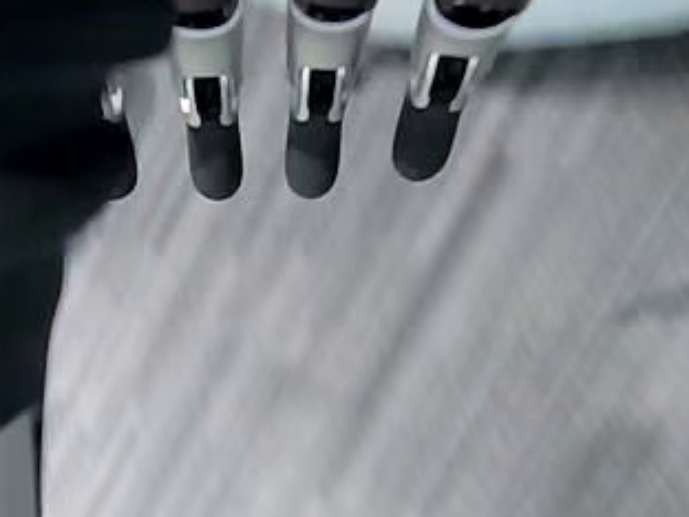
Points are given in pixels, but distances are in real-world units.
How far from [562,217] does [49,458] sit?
75.0 cm

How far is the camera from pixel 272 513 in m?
0.744

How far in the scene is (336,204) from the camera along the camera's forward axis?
84.5 centimetres

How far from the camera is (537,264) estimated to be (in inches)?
27.60

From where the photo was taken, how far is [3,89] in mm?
42

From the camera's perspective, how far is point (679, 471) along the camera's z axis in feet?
1.942

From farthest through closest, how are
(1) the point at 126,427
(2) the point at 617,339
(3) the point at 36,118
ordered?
(1) the point at 126,427 → (2) the point at 617,339 → (3) the point at 36,118

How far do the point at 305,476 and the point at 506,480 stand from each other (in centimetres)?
20.6

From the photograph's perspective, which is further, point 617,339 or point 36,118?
point 617,339

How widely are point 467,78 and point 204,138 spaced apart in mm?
62

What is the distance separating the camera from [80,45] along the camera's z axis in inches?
1.81

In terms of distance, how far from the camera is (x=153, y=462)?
0.853 m

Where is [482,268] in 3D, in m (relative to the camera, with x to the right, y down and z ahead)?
(0.129, 0.012, 0.728)

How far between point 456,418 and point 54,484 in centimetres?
60.0

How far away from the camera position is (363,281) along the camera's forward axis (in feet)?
2.590

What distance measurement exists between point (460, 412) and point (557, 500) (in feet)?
0.360

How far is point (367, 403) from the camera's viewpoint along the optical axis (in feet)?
2.408

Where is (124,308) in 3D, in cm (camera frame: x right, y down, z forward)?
(-31.8, 7.0, 97.8)

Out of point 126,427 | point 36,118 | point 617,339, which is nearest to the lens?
point 36,118

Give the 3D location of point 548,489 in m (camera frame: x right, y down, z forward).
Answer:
(0.168, 0.196, 0.627)

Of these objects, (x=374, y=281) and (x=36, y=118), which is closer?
(x=36, y=118)

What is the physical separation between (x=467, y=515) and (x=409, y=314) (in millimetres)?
204
